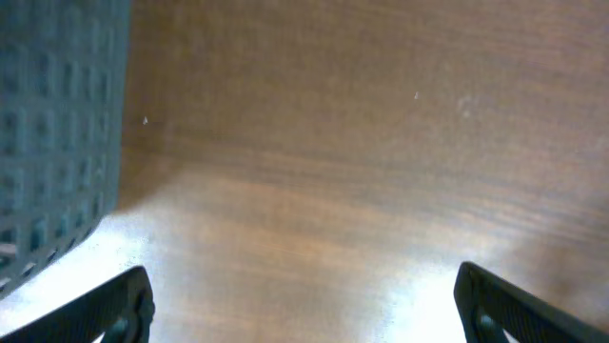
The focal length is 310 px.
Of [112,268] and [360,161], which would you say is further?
[112,268]

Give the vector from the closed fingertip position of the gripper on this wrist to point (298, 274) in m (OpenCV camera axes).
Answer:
(-0.007, 0.079, 0.244)

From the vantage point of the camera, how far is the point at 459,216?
0.328m

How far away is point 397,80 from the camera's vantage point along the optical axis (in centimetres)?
30.9

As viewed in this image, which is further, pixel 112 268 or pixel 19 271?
pixel 112 268

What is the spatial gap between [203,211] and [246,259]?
2.80 inches

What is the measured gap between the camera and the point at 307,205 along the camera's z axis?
328mm

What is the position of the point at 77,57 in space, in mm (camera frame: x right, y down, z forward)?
(-167, -84, 224)

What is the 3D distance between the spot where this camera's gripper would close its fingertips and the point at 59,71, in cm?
22.5

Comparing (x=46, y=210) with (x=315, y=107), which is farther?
(x=315, y=107)

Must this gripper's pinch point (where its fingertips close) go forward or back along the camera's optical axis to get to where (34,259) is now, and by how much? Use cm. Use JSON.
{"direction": "forward", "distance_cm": 11.2}

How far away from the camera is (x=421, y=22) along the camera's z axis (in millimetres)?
302

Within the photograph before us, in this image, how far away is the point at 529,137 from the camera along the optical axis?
31.5cm

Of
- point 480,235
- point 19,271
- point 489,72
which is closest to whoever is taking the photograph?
point 19,271

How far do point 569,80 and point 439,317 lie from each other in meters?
0.282

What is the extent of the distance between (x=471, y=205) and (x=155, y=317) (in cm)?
37.2

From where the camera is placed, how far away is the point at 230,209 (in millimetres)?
330

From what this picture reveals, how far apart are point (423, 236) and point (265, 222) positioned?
0.559 ft

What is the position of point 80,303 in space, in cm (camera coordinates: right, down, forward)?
(-5.4, 3.1, 7.3)

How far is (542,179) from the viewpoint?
0.321 metres

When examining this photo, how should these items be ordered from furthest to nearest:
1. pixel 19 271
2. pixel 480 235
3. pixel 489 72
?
1. pixel 480 235
2. pixel 489 72
3. pixel 19 271

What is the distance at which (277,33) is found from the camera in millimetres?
305

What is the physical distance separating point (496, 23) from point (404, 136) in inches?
5.52

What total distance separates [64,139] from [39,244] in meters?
0.075

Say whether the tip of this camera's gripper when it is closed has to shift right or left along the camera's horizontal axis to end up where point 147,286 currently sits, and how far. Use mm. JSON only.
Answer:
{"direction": "left", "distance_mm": 48}

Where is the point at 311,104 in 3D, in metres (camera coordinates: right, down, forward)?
(0.006, -0.069, 0.314)

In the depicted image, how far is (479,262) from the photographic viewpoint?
0.335 m
